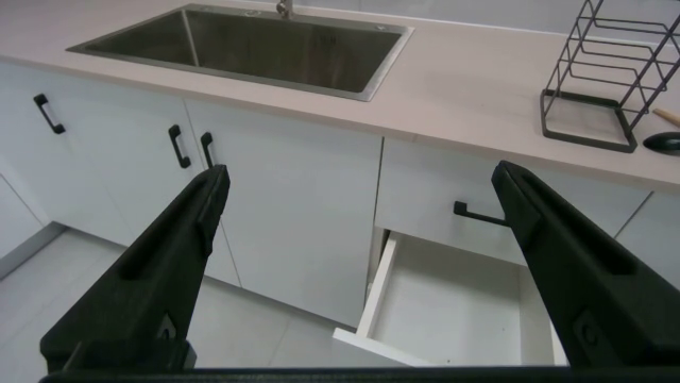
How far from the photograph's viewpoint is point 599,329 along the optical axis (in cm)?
7.8

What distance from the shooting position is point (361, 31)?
853 millimetres

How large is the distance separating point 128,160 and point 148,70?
0.823 ft

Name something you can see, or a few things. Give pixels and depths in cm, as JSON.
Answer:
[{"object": "open drawer", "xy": [457, 298], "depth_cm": 75.8}]

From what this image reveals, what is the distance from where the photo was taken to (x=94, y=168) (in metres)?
0.881

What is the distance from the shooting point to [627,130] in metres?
0.498

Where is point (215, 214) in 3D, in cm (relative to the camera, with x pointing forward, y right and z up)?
(11.5, -4.0, -0.6)

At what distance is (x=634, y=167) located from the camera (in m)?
0.453

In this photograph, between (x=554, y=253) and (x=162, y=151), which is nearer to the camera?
(x=554, y=253)

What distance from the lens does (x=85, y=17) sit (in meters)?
0.920

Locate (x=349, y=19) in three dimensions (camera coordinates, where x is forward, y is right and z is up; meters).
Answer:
(0.942, 0.037, 0.477)

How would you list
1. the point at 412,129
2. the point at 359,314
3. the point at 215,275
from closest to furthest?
the point at 412,129 < the point at 359,314 < the point at 215,275

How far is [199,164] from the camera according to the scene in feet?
2.397

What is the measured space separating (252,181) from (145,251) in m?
0.636

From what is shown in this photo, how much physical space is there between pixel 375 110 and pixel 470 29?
0.520m

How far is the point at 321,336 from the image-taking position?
1.002 meters

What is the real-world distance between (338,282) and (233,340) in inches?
15.71

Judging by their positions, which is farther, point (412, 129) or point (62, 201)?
point (62, 201)
